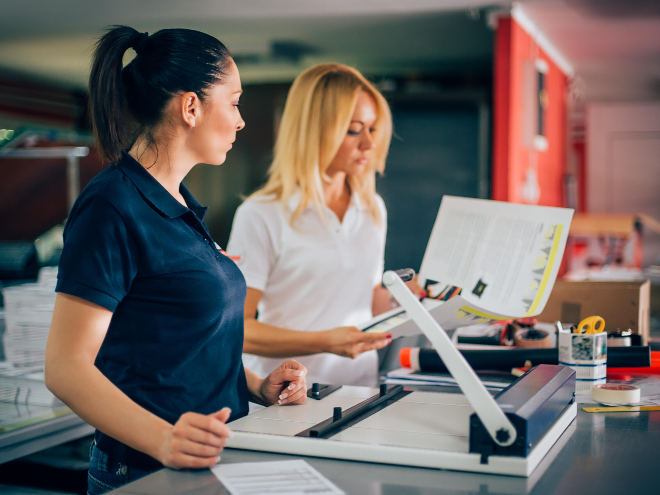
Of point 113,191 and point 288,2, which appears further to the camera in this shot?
point 288,2

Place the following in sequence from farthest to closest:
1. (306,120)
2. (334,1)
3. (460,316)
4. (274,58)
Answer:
(274,58)
(334,1)
(306,120)
(460,316)

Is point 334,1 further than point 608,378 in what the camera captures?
Yes

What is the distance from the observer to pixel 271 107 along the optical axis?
22.9 feet

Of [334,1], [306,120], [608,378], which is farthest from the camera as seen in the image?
[334,1]

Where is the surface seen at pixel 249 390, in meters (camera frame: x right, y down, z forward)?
(-0.16, 0.29, 1.27)

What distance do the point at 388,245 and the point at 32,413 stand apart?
3790 mm

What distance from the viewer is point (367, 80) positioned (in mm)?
2005

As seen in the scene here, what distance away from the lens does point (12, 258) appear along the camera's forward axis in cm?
254

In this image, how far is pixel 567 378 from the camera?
1.15 m

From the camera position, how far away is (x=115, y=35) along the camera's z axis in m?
1.08

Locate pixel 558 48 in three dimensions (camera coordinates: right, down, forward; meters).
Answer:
(2.25, -1.96, 6.23)

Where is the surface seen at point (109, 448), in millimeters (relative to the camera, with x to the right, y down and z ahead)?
(-373, 341, 1056)

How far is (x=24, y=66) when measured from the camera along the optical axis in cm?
694

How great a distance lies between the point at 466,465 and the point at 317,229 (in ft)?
3.70

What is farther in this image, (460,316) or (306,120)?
(306,120)

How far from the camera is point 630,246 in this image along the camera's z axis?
15.8 feet

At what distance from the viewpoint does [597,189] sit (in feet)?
29.5

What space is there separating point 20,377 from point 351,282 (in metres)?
1.16

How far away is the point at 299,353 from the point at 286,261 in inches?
11.7

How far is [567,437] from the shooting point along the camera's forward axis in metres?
1.04

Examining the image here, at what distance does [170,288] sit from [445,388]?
74cm

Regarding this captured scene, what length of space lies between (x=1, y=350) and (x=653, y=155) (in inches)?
348
